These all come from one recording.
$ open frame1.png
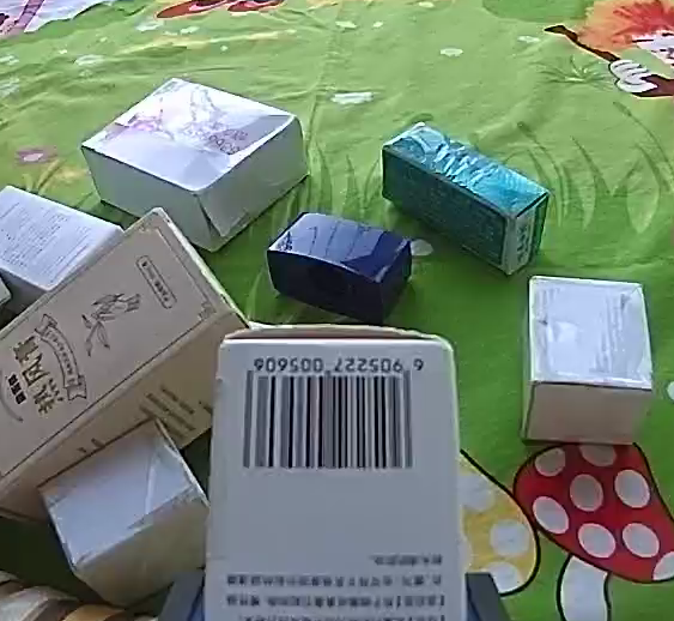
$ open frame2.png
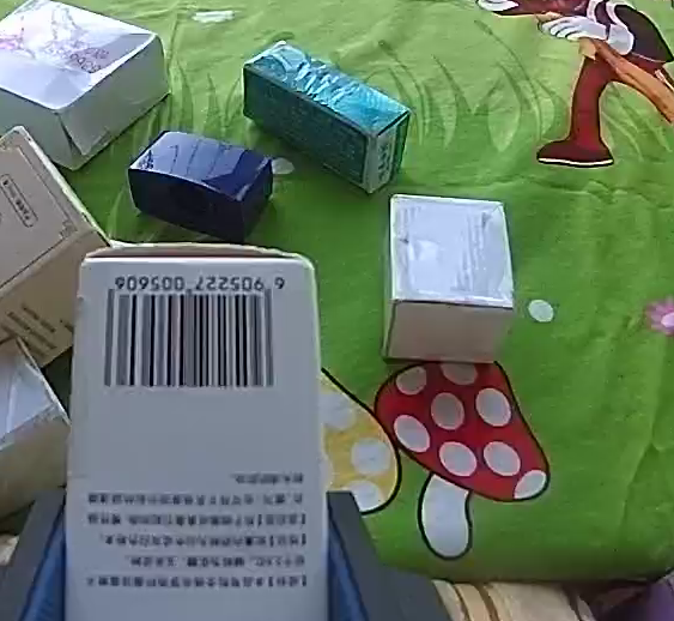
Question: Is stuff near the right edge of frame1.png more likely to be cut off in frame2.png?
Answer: No.

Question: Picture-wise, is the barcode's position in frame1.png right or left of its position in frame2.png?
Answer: Right.

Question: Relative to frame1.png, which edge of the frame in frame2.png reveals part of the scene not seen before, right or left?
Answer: Right.

